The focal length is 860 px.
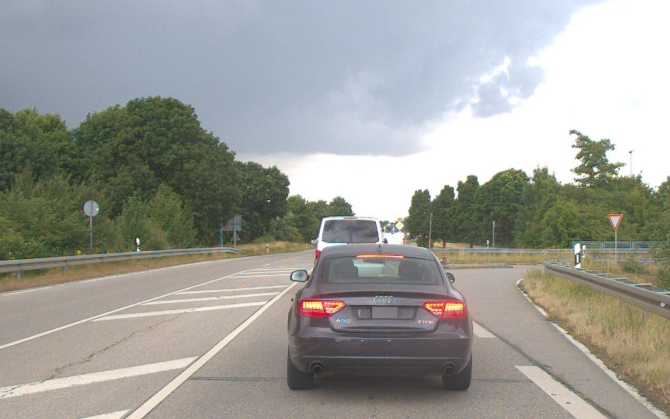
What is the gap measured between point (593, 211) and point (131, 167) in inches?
1446

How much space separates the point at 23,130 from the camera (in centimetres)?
6246

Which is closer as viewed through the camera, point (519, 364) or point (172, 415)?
point (172, 415)

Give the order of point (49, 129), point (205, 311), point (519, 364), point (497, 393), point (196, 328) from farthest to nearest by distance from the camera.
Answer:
point (49, 129) → point (205, 311) → point (196, 328) → point (519, 364) → point (497, 393)

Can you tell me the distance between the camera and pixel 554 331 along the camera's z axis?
1357cm

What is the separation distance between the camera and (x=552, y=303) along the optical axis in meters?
18.4

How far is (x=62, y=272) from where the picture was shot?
102 ft

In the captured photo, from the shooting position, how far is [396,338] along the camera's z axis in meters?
7.55

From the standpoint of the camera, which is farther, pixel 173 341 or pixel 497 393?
pixel 173 341

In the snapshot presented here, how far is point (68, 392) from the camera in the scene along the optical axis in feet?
27.1

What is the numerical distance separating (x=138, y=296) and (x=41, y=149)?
4426 cm

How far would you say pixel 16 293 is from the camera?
2201 centimetres

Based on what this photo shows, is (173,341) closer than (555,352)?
No

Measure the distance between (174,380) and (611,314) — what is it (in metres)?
8.30

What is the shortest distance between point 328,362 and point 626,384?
3.29 meters

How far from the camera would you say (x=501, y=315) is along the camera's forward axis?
16165 millimetres

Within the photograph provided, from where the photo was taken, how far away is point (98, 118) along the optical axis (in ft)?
239

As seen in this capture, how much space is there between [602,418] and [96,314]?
11.4 m

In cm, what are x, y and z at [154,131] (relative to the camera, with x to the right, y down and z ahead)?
(-1422, -586, 6855)

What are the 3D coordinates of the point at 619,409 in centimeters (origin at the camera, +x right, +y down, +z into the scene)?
(253, 169, 744)

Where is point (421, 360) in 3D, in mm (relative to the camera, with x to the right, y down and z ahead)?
(772, 1284, 7563)

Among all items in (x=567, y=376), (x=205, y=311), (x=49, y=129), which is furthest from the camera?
(x=49, y=129)

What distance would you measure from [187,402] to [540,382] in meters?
3.61
